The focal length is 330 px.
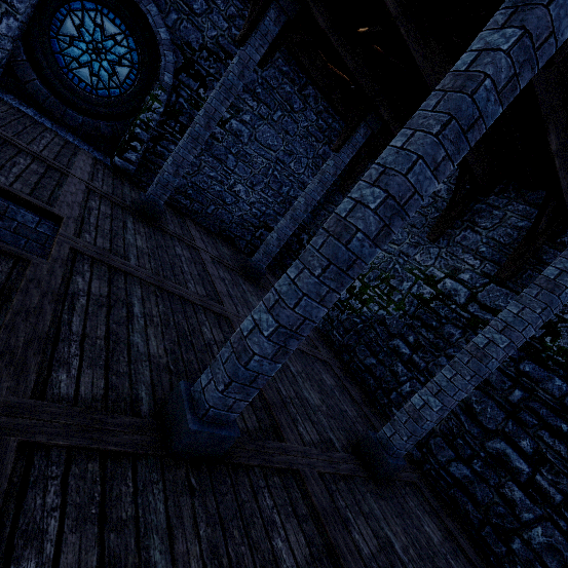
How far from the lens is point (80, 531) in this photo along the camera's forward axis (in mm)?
1855

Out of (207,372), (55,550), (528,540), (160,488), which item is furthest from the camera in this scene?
(528,540)

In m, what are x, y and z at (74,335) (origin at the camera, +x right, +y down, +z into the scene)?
(-2.00, 0.49, 3.12)

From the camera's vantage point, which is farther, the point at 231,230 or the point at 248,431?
the point at 231,230

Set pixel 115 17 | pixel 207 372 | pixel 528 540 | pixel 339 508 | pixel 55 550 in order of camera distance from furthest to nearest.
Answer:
pixel 115 17 → pixel 528 540 → pixel 339 508 → pixel 207 372 → pixel 55 550

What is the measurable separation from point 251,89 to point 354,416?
9.18 meters

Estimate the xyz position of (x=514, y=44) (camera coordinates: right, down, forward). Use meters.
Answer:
(1.43, -1.48, 2.11)

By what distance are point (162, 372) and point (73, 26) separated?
9.78 meters

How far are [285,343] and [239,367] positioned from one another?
41 cm

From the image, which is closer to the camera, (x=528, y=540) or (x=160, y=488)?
(x=160, y=488)

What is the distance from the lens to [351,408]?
21.0 ft

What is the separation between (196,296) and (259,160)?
21.8 feet

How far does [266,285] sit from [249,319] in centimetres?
727

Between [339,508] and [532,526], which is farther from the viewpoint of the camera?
[532,526]

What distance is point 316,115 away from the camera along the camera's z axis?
10857 millimetres

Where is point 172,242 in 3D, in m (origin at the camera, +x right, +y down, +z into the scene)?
(-2.53, -0.92, 7.44)

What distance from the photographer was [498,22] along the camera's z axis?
2.23m

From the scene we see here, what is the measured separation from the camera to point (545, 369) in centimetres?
592

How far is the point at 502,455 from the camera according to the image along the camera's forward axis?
542 cm

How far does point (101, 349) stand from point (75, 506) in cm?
153

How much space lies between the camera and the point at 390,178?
2.31 meters

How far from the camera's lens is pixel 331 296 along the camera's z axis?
2572 mm

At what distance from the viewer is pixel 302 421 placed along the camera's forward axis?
4671 millimetres
